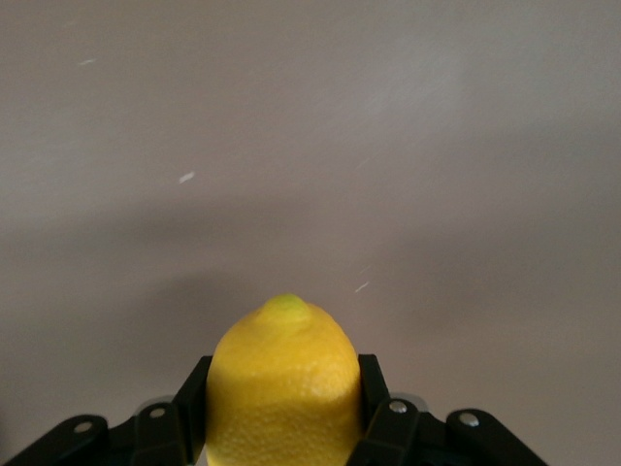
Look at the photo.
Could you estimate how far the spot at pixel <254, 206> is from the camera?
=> 28.4 centimeters
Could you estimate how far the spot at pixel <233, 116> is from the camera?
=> 27.0 centimeters
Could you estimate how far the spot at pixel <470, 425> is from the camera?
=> 10.1 centimeters
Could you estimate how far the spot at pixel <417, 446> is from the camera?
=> 10.2 centimeters
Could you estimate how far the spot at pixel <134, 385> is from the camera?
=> 30.7 centimeters
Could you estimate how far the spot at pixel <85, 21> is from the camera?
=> 25.2 centimeters
